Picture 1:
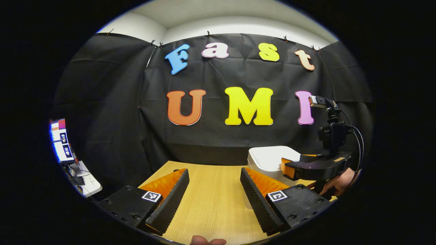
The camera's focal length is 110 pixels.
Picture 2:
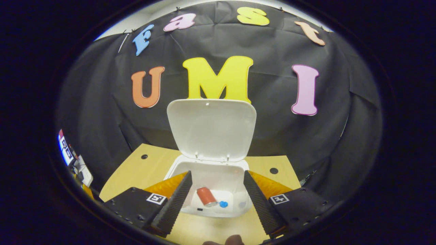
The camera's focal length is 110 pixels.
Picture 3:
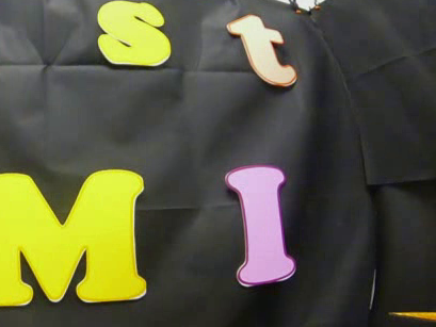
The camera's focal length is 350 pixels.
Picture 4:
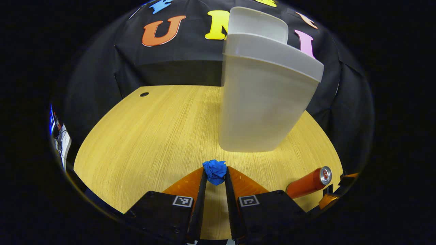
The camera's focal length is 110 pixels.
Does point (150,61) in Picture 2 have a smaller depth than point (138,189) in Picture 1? no
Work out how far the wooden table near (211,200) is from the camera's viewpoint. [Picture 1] approximately 40.2 centimeters
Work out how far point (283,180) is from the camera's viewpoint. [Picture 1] approximately 23.6 centimeters
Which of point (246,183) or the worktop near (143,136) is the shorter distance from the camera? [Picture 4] point (246,183)
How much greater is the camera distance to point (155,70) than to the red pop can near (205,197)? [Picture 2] approximately 17.4 centimeters
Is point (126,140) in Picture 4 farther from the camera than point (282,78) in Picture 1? no
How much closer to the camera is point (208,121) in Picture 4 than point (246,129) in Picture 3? 50.2 centimeters
